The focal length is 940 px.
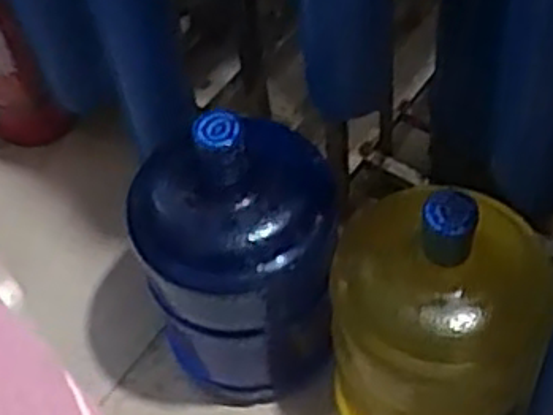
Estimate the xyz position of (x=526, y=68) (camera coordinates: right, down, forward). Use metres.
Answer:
(0.372, -0.206, 1.367)

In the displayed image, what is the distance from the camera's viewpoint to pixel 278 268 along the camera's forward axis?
111.6cm

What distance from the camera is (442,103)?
1.558 metres

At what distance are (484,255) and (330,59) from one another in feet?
1.956

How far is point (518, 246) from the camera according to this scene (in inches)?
41.87

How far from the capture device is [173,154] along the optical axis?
1.142 m

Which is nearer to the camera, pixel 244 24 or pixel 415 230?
pixel 415 230

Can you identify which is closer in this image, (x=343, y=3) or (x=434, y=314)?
(x=434, y=314)

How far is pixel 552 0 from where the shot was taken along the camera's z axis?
123.7cm

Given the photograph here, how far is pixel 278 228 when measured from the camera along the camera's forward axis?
111.4cm

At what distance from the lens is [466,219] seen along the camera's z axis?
96.8 centimetres

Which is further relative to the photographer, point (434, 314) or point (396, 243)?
point (396, 243)

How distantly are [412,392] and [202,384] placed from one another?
1.286 feet

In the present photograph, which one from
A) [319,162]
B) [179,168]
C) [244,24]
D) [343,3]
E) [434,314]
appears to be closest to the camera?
[434,314]

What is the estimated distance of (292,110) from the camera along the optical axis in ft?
5.184

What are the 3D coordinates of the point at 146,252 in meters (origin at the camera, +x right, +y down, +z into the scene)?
(-0.158, 0.054, 1.159)

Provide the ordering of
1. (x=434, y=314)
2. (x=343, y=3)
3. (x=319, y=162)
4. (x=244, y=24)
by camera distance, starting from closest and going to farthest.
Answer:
(x=434, y=314), (x=319, y=162), (x=343, y=3), (x=244, y=24)

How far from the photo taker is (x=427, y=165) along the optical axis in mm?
1589

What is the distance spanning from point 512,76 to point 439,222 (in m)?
0.521

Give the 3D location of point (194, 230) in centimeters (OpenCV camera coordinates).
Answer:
(-9.7, 2.7, 112.1)

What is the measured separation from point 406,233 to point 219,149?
0.252m

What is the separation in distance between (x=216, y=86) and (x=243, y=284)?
2.050ft

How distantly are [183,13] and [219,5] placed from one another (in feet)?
0.219
